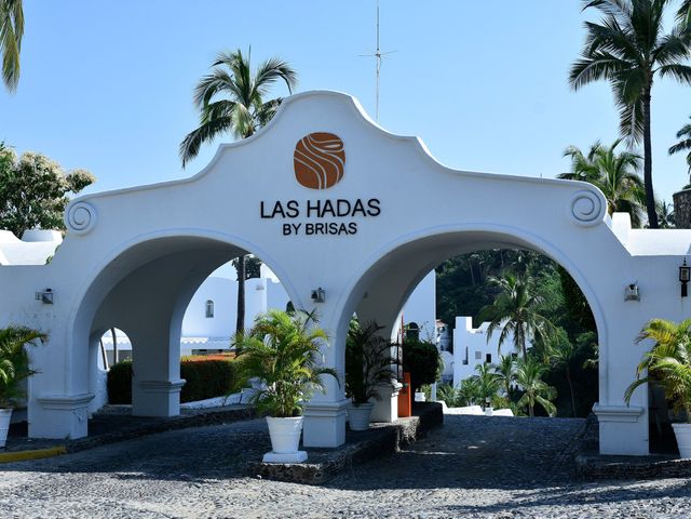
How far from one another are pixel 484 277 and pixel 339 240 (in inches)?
2249

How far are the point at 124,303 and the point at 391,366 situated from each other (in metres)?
5.87

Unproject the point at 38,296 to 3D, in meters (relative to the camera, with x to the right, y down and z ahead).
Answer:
(-5.37, 0.65, 17.20)

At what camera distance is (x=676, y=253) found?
15.0m

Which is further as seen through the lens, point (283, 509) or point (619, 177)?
point (619, 177)

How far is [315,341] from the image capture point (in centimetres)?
1555

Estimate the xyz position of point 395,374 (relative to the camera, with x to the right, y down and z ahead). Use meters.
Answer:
(0.97, 2.23, 19.09)

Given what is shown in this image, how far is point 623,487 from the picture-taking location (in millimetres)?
12227

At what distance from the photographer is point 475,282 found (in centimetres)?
7269

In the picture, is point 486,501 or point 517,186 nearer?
point 486,501

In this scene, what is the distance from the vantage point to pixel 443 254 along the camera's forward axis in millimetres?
19094

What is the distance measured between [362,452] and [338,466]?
129 centimetres

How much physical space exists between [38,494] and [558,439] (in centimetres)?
1116

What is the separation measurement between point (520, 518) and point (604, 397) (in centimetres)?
478

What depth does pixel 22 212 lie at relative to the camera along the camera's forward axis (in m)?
31.9

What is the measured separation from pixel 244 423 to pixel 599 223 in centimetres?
1092

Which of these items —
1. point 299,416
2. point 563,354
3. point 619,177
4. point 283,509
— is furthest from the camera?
point 563,354

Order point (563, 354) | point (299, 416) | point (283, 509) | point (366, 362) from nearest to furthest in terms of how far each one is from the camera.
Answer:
point (283, 509), point (299, 416), point (366, 362), point (563, 354)

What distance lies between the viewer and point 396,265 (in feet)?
62.5

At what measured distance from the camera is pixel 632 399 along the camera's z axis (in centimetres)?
1438

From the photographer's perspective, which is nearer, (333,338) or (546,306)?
(333,338)

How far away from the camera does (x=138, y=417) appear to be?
21.1 m

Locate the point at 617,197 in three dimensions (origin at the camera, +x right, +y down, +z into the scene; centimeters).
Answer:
(857, -196, 3106)
